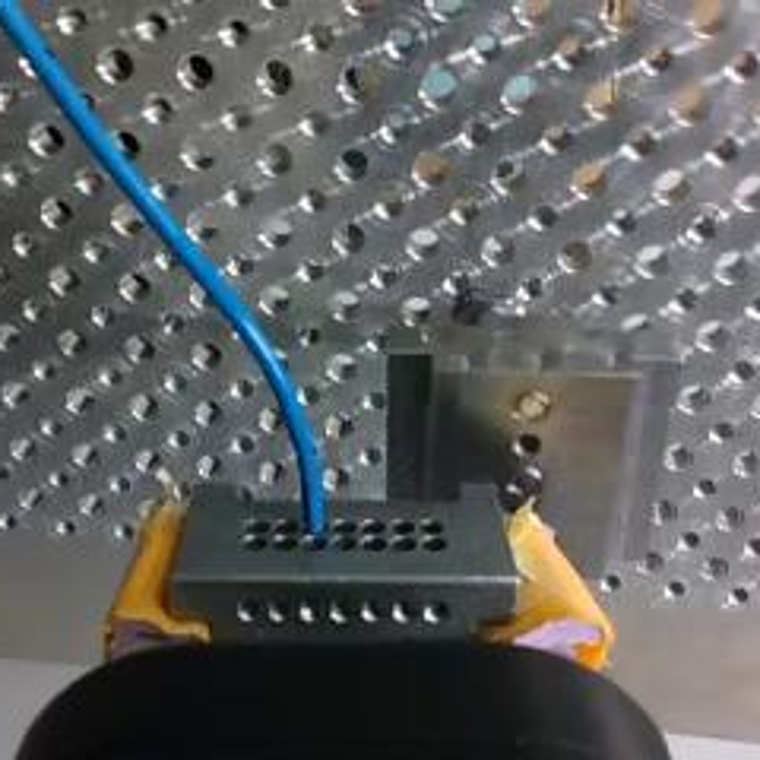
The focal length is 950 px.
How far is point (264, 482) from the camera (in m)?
0.34
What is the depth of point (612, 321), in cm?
29.9
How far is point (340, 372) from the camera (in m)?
0.32
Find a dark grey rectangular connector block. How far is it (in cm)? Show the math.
Location: (406, 574)
Endpoints: (178, 562), (511, 562)
Span in the image = 511 - 178 = 333 px
Physical span ≈ 4.2 cm
Depth = focal length · physical span / span in the image = 950 · 4.2 / 333 = 12.0 cm
